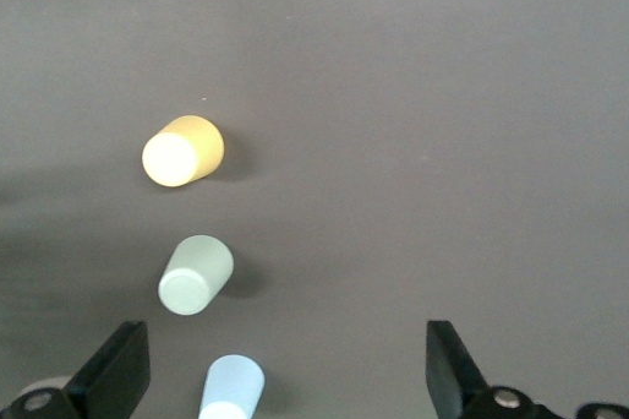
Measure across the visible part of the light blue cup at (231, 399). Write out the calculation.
Real size ≈ 6.9 cm
Edges: (204, 393), (257, 406)
Size in pixels = √((257 − 204)² + (406 − 393)²) = 55 px
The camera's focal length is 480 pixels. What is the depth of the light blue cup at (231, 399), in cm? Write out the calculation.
Distance = focal length × real size ÷ size in pixels = 480 × 6.9 ÷ 55 = 60.2 cm
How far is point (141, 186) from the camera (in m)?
0.584
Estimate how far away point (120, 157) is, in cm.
57.6
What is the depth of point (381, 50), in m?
0.542
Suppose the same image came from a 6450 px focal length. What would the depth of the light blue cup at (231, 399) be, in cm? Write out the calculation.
Distance = focal length × real size ÷ size in pixels = 6450 × 6.9 ÷ 55 = 809.2 cm
